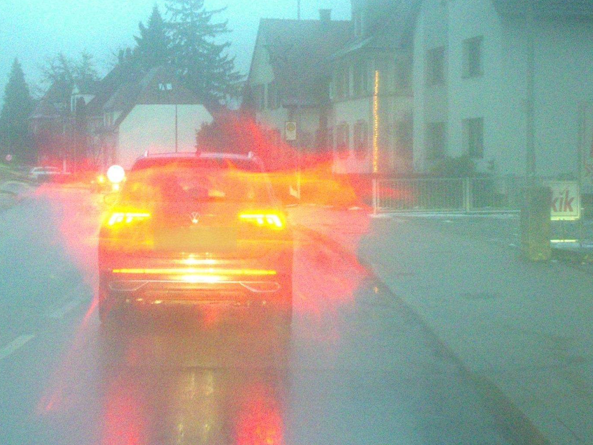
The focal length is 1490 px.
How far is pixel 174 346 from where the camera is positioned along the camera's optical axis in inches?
502

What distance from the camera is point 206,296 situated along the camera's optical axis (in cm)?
1277

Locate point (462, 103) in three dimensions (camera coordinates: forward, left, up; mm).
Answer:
(54515, -6065, 4318)

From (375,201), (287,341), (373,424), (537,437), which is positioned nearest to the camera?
(537,437)

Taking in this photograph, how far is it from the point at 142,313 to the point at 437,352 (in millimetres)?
2554

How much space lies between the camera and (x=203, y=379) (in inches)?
506

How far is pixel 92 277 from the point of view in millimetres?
12799

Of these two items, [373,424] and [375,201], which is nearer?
[373,424]

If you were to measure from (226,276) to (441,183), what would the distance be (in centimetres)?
3681

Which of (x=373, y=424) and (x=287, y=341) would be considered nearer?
(x=373, y=424)

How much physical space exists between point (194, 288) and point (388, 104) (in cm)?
5351

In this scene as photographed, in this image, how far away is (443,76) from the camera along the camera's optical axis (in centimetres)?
5747

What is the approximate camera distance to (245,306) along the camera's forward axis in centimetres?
1285

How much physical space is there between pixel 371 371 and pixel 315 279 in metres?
1.80

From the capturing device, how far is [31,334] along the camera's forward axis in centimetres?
1283

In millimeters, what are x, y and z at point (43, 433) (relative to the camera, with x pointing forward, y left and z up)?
(8268, 1413, -1172)

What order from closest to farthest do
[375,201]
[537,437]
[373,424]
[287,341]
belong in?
[537,437] → [373,424] → [287,341] → [375,201]

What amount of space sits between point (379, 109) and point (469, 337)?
176ft

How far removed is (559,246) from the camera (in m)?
21.9

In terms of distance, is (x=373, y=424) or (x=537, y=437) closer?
(x=537, y=437)

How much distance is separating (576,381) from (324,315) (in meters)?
3.26

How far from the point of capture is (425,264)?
21.7 m

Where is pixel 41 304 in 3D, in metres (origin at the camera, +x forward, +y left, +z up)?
(15.38, 2.65, -0.84)
